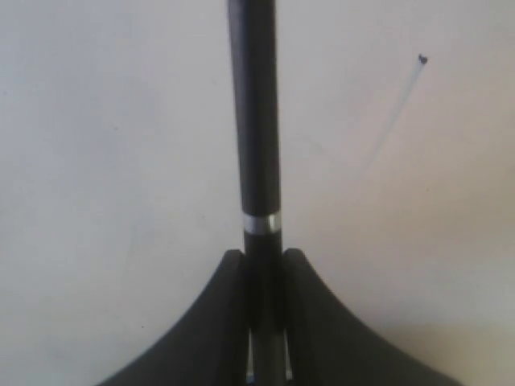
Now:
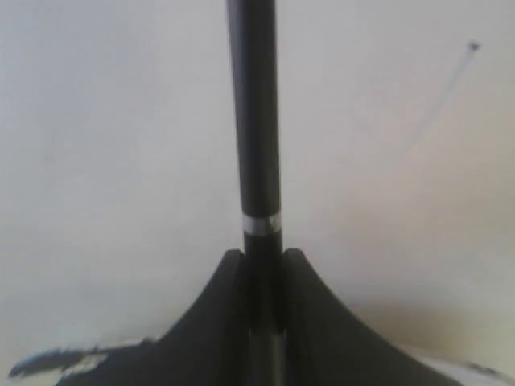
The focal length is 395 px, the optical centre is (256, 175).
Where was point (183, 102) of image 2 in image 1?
[122, 151]
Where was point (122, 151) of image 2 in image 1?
[66, 207]
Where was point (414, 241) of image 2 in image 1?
[380, 262]
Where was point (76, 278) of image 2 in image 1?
[40, 342]
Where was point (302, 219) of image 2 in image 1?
hidden
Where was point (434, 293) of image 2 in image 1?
[410, 312]
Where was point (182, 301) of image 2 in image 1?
hidden
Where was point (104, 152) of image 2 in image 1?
[47, 210]
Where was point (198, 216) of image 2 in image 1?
[156, 263]
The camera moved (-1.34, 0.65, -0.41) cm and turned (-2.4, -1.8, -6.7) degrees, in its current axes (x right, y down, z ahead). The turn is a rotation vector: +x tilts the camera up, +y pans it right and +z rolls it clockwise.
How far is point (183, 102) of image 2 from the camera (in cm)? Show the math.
Match in image 1: (122, 151)
Lens distortion: small
With the camera's turn undone = (122, 151) rotated by (2.4, 1.8, 6.7) degrees = (140, 120)
Parallax in x = 140 − 183 = -43 px
Pixels from centre = 140 − 256 = -116 px
Depth = (focal length × move right − pixels from centre × move ahead) / parallax = (395 × (-1.34) − (-116) × (-0.41)) / (-43) = (-529.3 − 47.56) / (-43) = -576.86 / (-43) = 13.4 cm
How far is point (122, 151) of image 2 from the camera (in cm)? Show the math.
Match in image 1: (66, 207)
Lens distortion: small
With the camera's turn undone = (66, 207) rotated by (2.4, 1.8, 6.7) degrees = (80, 169)
Parallax in x = 80 − 122 = -42 px
Pixels from centre = 80 − 256 = -176 px
Depth = (focal length × move right − pixels from centre × move ahead) / parallax = (395 × (-1.34) − (-176) × (-0.41)) / (-42) = (-529.3 − 72.16) / (-42) = -601.46 / (-42) = 14.3 cm
